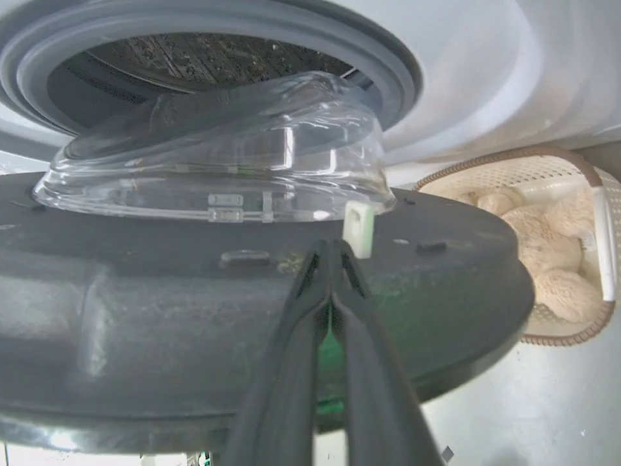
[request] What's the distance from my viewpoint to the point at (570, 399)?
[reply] Somewhere near 46.3 cm.
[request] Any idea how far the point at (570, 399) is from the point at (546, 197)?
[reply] Somewhere around 31.8 cm.
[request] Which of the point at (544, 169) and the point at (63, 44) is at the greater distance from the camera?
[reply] Probably the point at (544, 169).
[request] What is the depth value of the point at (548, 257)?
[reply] The camera is 39.7 cm from the point at (548, 257).
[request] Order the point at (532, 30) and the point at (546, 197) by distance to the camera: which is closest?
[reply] I'd say the point at (532, 30).
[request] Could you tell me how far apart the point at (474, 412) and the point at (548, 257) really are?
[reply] The distance is about 39.5 cm.
